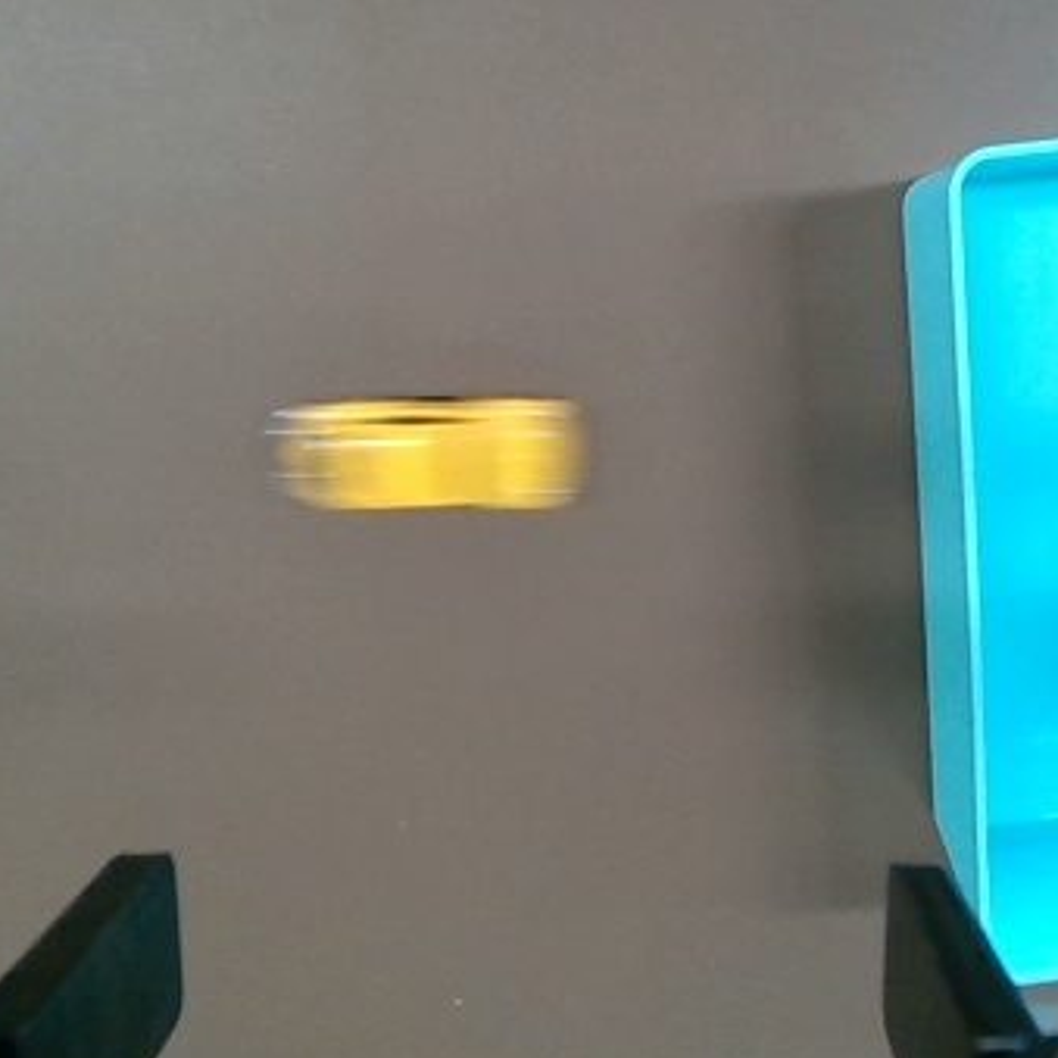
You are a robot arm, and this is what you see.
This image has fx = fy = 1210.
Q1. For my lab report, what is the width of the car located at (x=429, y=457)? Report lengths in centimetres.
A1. Around 4.9 centimetres across.

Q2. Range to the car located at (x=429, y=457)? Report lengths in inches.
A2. That's 20.5 inches.

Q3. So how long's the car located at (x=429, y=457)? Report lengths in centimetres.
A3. Probably 13.2 centimetres.

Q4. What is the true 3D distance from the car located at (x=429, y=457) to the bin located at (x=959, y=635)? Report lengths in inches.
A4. They're about 9.0 inches apart.

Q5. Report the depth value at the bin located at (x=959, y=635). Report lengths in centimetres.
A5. About 44.2 centimetres.

